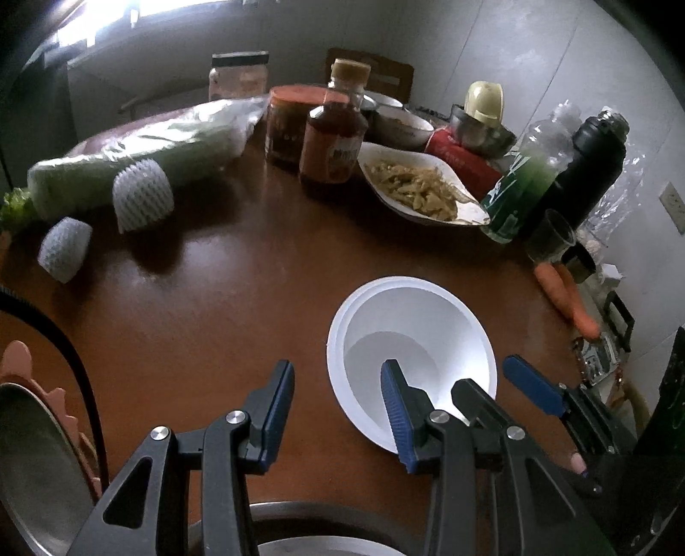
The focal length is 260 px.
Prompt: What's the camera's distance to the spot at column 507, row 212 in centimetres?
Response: About 28.0 cm.

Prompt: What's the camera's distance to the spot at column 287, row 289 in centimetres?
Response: About 20.6 cm.

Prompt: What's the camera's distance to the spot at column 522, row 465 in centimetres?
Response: About 4.9 cm.

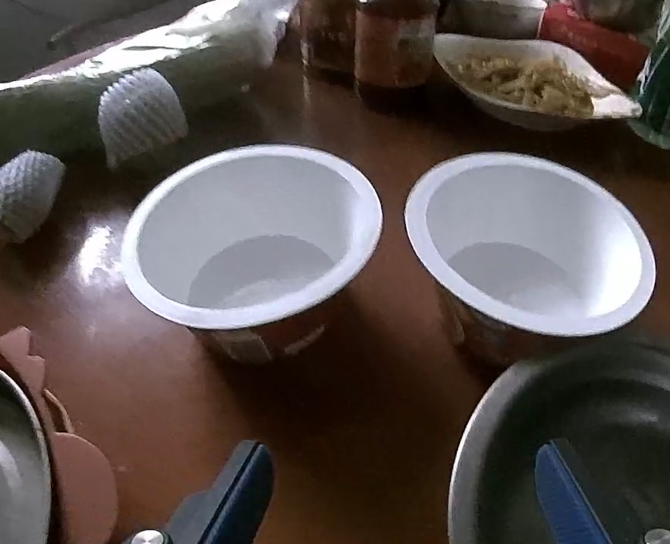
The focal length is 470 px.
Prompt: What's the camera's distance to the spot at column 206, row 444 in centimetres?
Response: About 17.9 cm.

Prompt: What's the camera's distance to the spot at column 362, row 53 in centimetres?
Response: About 33.3 cm.

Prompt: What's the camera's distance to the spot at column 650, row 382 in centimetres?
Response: About 15.1 cm.

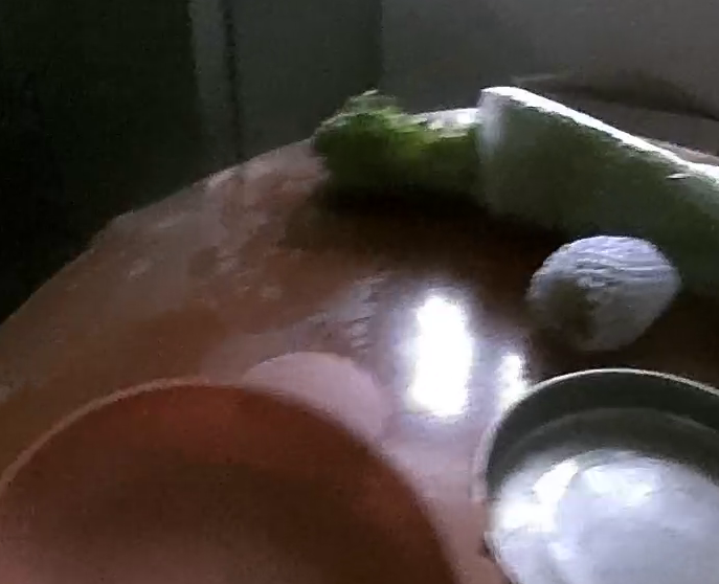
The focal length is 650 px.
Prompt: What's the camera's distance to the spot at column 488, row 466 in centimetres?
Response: About 20.2 cm.

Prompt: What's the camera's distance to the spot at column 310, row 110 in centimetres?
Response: About 111.8 cm.

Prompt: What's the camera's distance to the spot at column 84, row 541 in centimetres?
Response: About 16.7 cm.

